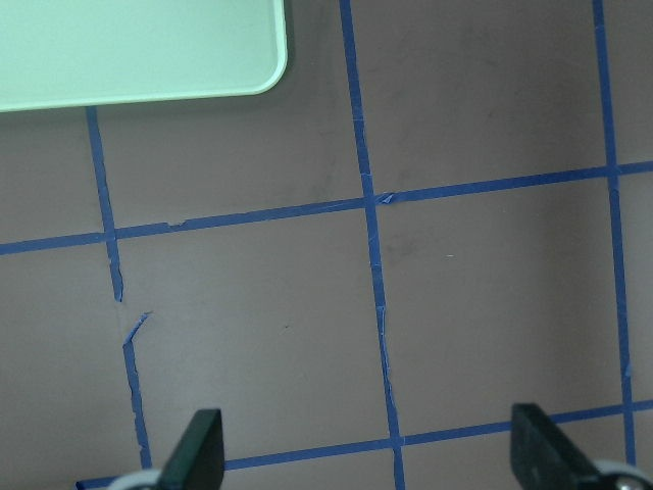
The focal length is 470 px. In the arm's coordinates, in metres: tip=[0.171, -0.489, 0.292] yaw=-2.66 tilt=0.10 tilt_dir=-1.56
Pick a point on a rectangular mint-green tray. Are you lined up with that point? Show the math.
Rectangular mint-green tray: pixel (68, 51)
Going straight down, the gripper lands at: (330, 301)
Gap right in the picture: about -0.231 m
Gap up in the picture: about 0.234 m
Picture right, in the arm's axes = (cos(yaw), sin(yaw)) = (cos(-2.66), sin(-2.66)) = (-0.886, -0.463)
Picture up, in the arm's axes = (-sin(yaw), cos(yaw)) = (0.463, -0.886)
Move = gap right * picture right + gap up * picture up = -0.231 * (-0.886, -0.463) + 0.234 * (0.463, -0.886) = (0.313, -0.100) m
New position = tip + move = (0.171, -0.489) + (0.313, -0.100) = (0.484, -0.589) m
Length of the move = sqrt(0.313^2 + (-0.100)^2) = 0.329 m
Lined up (within 0.02 m)? 0.329 >= 0.02, so no
